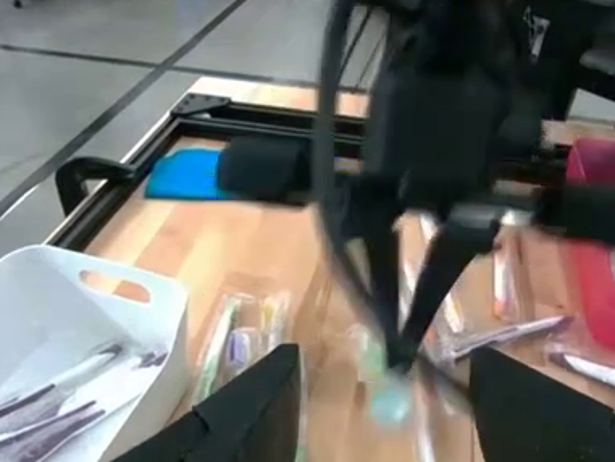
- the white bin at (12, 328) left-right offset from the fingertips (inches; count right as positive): -9
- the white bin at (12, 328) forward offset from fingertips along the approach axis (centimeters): 22
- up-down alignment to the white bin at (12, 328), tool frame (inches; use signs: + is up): -4
